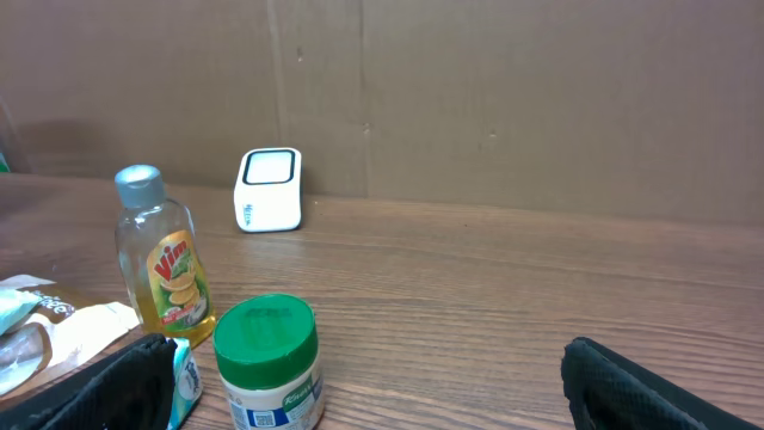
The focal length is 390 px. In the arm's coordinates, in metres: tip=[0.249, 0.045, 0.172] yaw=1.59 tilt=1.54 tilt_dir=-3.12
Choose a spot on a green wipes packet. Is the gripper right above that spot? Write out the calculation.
Green wipes packet: at (186, 394)
Where the gripper would land: below the image
Error right in the image: about -0.143 m
Error up in the image: about 0.124 m
Image right, in the arm's axes = (cos(yaw), sin(yaw)) = (cos(1.59), sin(1.59)) = (-0.019, 1.000)
Image up, in the arm's axes = (-sin(yaw), cos(yaw)) = (-1.000, -0.019)
Move = error right * image right + error up * image up = -0.143 * (-0.019, 1.000) + 0.124 * (-1.000, -0.019) = (-0.121, -0.145) m
Goal = tip + move = (0.249, 0.045) + (-0.121, -0.145) = (0.128, -0.100) m
Length of the move = sqrt((-0.121)^2 + (-0.145)^2) = 0.189 m
Lined up (within 0.02 m)? 0.189 >= 0.02, so no
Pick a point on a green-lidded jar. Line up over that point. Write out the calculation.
Green-lidded jar: at (266, 335)
Where the gripper would land: below the image
Error right in the image: about -0.073 m
Error up in the image: about 0.118 m
Image right, in the arm's axes = (cos(yaw), sin(yaw)) = (cos(1.59), sin(1.59)) = (-0.019, 1.000)
Image up, in the arm's axes = (-sin(yaw), cos(yaw)) = (-1.000, -0.019)
Move = error right * image right + error up * image up = -0.073 * (-0.019, 1.000) + 0.118 * (-1.000, -0.019) = (-0.117, -0.075) m
Goal = tip + move = (0.249, 0.045) + (-0.117, -0.075) = (0.132, -0.030) m
Length of the move = sqrt((-0.117)^2 + (-0.075)^2) = 0.139 m
Lined up to begin with (within 0.02 m)? 0.139 >= 0.02, so no
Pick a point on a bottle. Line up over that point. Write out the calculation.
Bottle: at (160, 264)
Where the gripper would land: below the image
Error right in the image: about -0.175 m
Error up in the image: about 0.186 m
Image right, in the arm's axes = (cos(yaw), sin(yaw)) = (cos(1.59), sin(1.59)) = (-0.019, 1.000)
Image up, in the arm's axes = (-sin(yaw), cos(yaw)) = (-1.000, -0.019)
Move = error right * image right + error up * image up = -0.175 * (-0.019, 1.000) + 0.186 * (-1.000, -0.019) = (-0.183, -0.179) m
Goal = tip + move = (0.249, 0.045) + (-0.183, -0.179) = (0.066, -0.134) m
Length of the move = sqrt((-0.183)^2 + (-0.179)^2) = 0.256 m
Lined up to begin with (within 0.02 m)? 0.256 >= 0.02, so no
